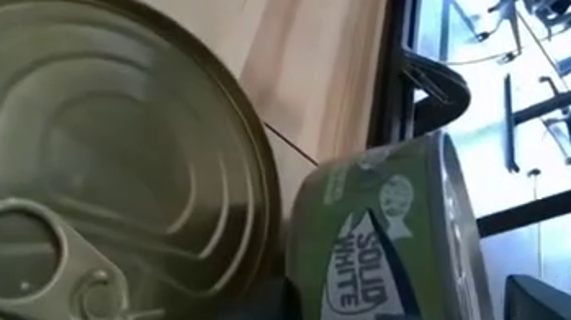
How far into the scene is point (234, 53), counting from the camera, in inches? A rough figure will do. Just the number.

11

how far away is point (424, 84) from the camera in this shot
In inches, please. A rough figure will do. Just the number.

15

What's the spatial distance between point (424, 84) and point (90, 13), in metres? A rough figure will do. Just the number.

0.28

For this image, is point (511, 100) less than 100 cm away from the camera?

no

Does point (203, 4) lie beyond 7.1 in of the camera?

yes

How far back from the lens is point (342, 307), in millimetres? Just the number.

104

